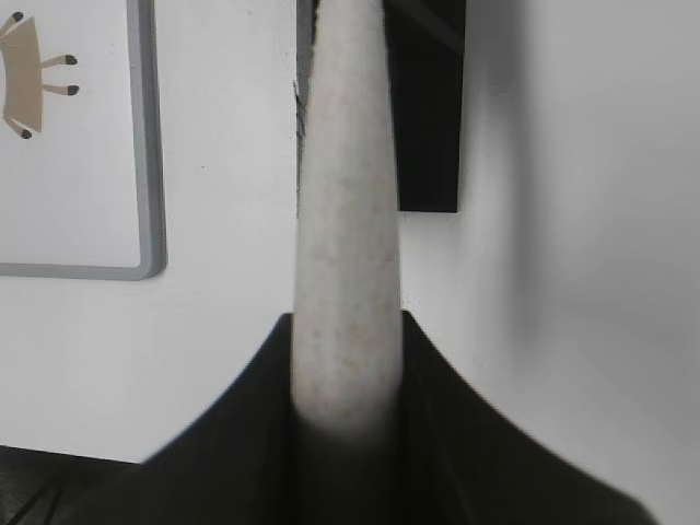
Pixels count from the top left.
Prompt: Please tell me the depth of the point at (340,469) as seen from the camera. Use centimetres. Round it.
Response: 8 centimetres

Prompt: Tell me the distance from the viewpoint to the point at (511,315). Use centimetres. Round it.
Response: 27 centimetres

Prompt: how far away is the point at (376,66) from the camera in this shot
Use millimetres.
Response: 82 millimetres

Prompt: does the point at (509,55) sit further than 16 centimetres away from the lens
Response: yes

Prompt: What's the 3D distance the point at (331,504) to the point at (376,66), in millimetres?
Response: 68 millimetres

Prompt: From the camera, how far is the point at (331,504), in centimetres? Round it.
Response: 8 centimetres

